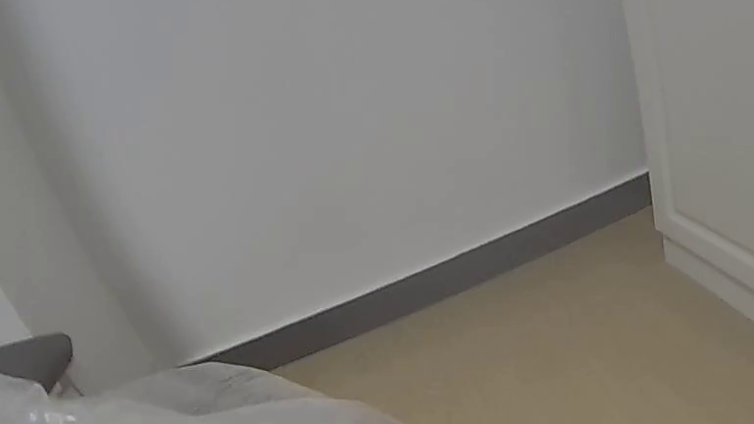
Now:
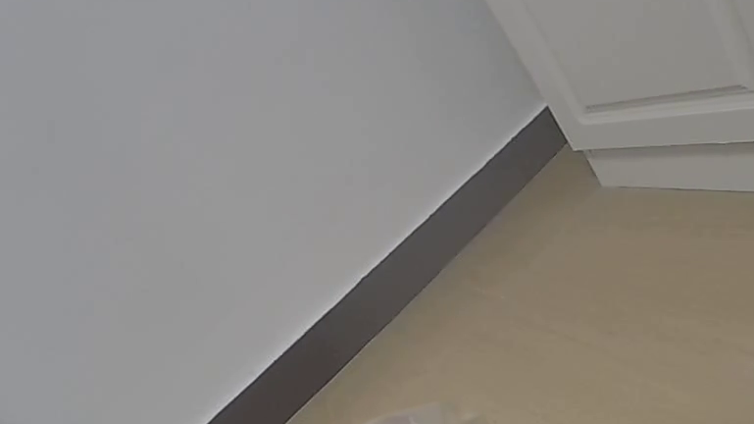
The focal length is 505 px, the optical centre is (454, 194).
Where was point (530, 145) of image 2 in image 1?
[623, 197]
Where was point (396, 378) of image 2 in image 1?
[459, 336]
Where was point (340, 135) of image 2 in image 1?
[487, 143]
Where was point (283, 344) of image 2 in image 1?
[386, 277]
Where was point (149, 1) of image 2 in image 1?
out of view
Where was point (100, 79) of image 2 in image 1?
[322, 45]
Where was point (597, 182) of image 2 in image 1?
[662, 256]
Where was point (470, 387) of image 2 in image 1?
[510, 369]
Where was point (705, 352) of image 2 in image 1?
[667, 423]
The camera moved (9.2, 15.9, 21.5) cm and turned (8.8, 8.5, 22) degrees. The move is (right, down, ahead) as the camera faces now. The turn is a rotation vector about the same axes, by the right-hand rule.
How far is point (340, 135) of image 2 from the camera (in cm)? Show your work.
In image 1: (487, 143)
Lens distortion: small
With the camera's turn undone = (487, 143) rotated by (-8.8, -8.5, -22) degrees = (407, 225)
Shift in y = 225 - 135 = 90 px
Pixels from centre = 225 - 194 = 31 px
Depth = (focal length * move down - pixels from centre * move ahead) / shift = (505 * 15.9 - 31 * 21.5) / 90 = (8029.5 - 666.5) / 90 = 7363 / 90 = 81.8 cm
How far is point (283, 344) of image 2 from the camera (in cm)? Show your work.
In image 1: (386, 277)
Lens distortion: too large to triangulate
Depth by eye ≈ 77.9 cm
